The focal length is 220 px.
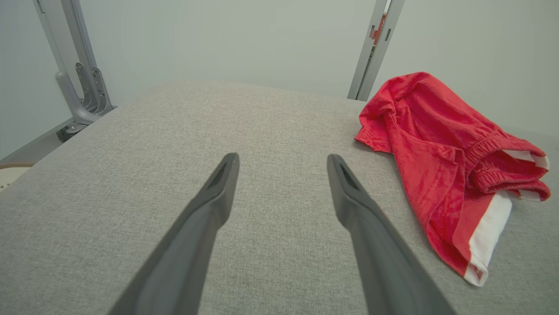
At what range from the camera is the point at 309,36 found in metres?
0.69

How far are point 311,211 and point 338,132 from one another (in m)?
0.16

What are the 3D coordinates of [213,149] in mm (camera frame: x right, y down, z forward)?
(-86, -11, 283)

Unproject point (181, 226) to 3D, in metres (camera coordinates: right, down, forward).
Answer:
(-0.030, 0.021, 0.067)

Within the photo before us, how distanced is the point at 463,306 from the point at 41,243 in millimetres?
365

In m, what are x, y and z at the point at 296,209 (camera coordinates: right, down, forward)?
(0.018, 0.053, 0.228)

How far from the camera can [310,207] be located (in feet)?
0.76

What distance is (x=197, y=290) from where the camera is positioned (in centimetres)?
6.5

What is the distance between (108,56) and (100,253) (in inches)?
36.83

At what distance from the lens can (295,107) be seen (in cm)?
40.2

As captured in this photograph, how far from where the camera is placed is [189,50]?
760 millimetres

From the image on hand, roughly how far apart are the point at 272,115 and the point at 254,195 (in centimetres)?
17.4

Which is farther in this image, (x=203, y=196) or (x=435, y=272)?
(x=435, y=272)

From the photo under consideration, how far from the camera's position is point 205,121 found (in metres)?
0.33

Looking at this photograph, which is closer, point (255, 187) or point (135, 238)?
point (135, 238)

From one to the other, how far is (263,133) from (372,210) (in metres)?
0.26

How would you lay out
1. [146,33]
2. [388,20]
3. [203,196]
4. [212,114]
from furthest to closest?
1. [146,33]
2. [388,20]
3. [212,114]
4. [203,196]

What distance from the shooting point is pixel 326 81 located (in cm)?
77.8

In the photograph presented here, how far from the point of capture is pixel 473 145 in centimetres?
23.0

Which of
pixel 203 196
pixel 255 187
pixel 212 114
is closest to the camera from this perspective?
pixel 203 196

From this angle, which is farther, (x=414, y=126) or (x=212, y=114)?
(x=212, y=114)

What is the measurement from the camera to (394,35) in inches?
26.48

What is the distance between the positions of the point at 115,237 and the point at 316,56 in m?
0.73
